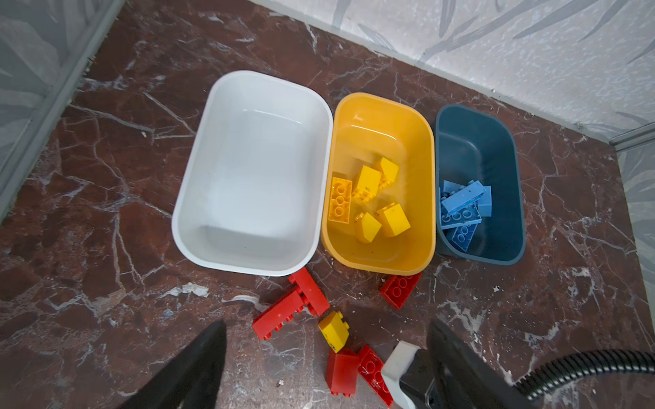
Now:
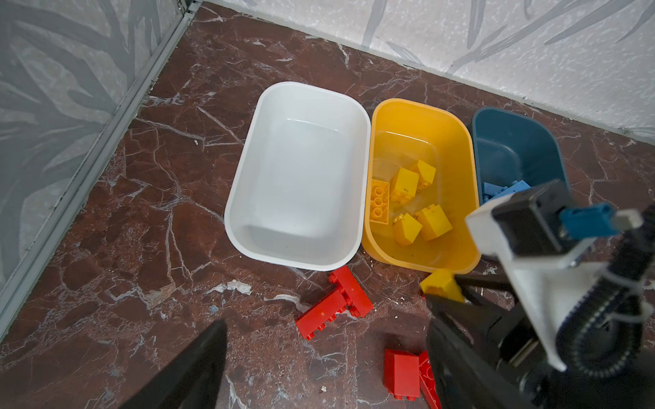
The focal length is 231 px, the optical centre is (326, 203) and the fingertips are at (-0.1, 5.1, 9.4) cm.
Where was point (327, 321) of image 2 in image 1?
[284, 321]
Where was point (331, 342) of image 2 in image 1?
[289, 338]
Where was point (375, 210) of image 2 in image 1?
[336, 209]
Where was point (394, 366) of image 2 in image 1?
[334, 365]
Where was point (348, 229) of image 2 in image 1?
[306, 230]
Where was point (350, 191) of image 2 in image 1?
[311, 191]
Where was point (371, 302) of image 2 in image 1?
[329, 299]
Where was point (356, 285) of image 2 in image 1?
[314, 285]
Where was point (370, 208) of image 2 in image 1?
[331, 207]
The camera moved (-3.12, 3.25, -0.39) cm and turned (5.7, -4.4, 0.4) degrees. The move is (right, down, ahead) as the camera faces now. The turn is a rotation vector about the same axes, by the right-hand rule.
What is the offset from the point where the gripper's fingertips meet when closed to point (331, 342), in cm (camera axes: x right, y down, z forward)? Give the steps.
In image 1: (289, 338)
Lens distortion: small
Without the rotation = (289, 338) rotated by (-5.7, 4.4, -0.4) degrees = (306, 370)
Parallax in y = 370 - 342 = 28 px
Pixels from centre = 370 - 203 = 167 px
Depth = (focal length × move down - pixels from centre × move ahead) / parallax = (231 × 3.25 - 167 × (-0.39)) / 28 = (750.75 - (-65.13)) / 28 = 815.88 / 28 = 29.1 cm
Right of the camera ≈ 0.6 cm
Down from the camera ≈ 16.4 cm
From the fingertips = (right, down, depth) - fingertips = (0.6, 16.4, 29.1) - (-0.1, 5.1, 9.4) = (0.7, 11.3, 19.7) cm
Between the fingers? no
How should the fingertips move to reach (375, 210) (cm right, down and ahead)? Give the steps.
In image 1: (336, 209)
Lens distortion: small
Without the rotation = (336, 209) rotated by (-5.7, 4.4, -0.4) degrees = (354, 232)
Parallax in y = 232 - 210 = 22 px
Pixels from centre = 232 - 203 = 29 px
Depth = (focal length × move down - pixels from centre × move ahead) / parallax = (231 × 3.25 - 29 × (-0.39)) / 22 = (750.75 - (-11.31)) / 22 = 762.06 / 22 = 34.6 cm
Right of the camera = (x - centre x) × depth / focal length = (375 - 326) × 34.6 / 231 = 7.3 cm
Down from the camera = (y - centre y) × depth / focal length = (210 - 203) × 34.6 / 231 = 1.0 cm
From the fingertips = (right, down, depth) - fingertips = (7.3, 1.0, 34.6) - (-0.1, 5.1, 9.4) = (7.4, -4.1, 25.2) cm
Between the fingers? no
